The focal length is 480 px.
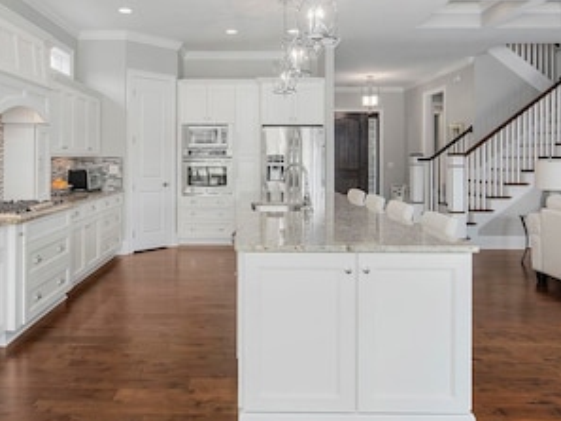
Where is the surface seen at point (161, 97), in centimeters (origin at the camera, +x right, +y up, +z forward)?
(-167, 160, 642)

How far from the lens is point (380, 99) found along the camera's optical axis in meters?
10.9

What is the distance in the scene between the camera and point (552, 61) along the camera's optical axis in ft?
25.9

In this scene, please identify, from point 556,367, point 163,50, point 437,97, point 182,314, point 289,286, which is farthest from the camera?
point 437,97

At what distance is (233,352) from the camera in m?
3.25

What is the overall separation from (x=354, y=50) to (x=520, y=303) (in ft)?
14.0

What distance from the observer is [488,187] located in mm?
7488

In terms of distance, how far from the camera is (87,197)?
484cm

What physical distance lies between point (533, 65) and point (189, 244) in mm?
6061

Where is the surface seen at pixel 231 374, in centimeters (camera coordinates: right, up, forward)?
(-31, -95, 295)

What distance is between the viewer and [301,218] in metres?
3.08

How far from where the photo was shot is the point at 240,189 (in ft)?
22.6

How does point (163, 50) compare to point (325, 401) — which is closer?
point (325, 401)

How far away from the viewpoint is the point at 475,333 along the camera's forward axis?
3803 millimetres

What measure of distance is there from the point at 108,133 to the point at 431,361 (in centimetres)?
485

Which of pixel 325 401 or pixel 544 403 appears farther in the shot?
pixel 544 403

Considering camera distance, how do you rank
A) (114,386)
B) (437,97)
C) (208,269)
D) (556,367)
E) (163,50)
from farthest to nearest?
1. (437,97)
2. (163,50)
3. (208,269)
4. (556,367)
5. (114,386)

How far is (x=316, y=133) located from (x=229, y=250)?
6.65ft

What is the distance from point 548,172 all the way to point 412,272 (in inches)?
176

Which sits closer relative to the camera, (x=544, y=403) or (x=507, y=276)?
(x=544, y=403)

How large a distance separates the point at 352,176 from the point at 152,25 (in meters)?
6.26

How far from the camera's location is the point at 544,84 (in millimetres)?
7852

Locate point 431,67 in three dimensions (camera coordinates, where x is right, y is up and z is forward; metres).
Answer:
(2.69, 2.64, 8.73)
